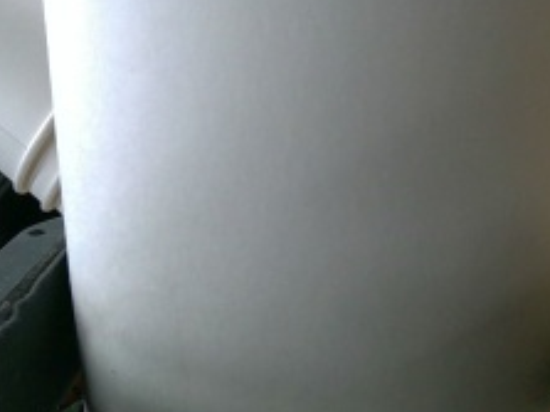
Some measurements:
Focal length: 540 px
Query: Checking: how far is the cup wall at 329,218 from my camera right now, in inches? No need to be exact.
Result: Maybe 2 inches.
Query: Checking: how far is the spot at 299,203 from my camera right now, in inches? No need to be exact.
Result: Maybe 2 inches.
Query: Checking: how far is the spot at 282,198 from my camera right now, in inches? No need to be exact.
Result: Maybe 2 inches.
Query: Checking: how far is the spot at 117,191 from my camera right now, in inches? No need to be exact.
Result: Maybe 2 inches.
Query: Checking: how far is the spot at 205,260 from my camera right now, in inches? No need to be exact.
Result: Maybe 2 inches.
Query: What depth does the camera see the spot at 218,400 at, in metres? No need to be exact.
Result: The spot at 218,400 sits about 0.06 metres away.
